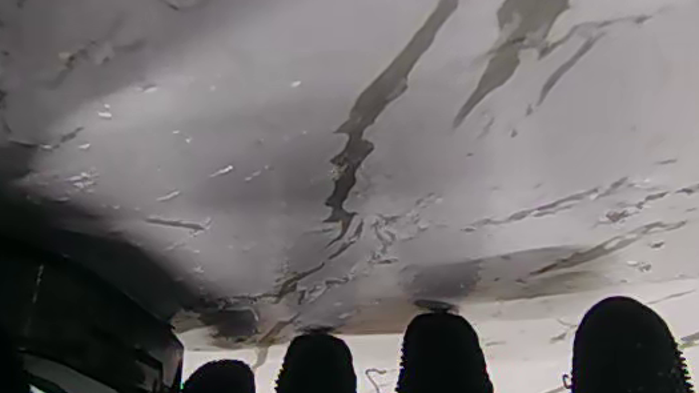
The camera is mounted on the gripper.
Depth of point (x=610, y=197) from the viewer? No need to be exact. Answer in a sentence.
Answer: The distance from the camera to point (x=610, y=197) comes out to 11 centimetres.
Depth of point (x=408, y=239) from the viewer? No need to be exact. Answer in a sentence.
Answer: The distance from the camera to point (x=408, y=239) comes out to 12 centimetres.
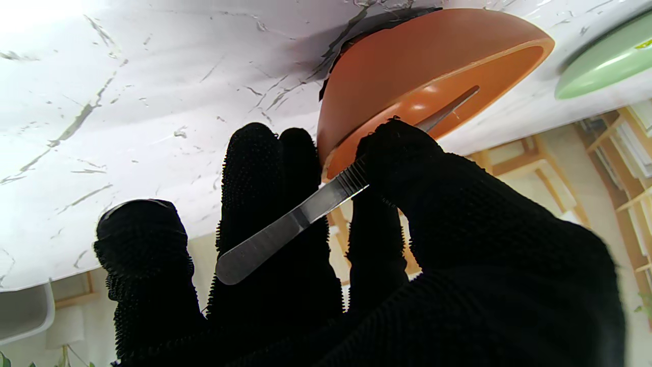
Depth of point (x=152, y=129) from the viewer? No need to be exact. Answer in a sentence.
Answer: The distance from the camera to point (x=152, y=129) comes out to 14 centimetres.
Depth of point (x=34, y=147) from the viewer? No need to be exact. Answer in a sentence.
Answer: The distance from the camera to point (x=34, y=147) comes out to 12 centimetres.
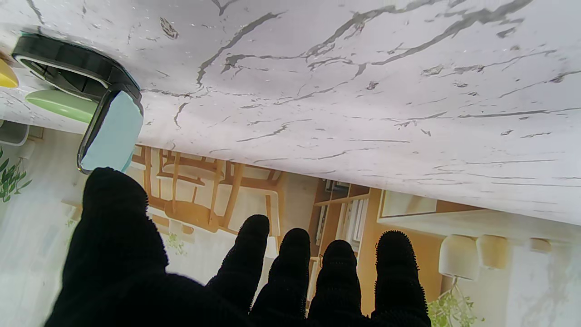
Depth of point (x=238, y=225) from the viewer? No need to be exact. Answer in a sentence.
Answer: The distance from the camera to point (x=238, y=225) comes out to 61 centimetres.
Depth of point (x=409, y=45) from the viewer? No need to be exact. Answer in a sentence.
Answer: The distance from the camera to point (x=409, y=45) comes out to 10 centimetres.
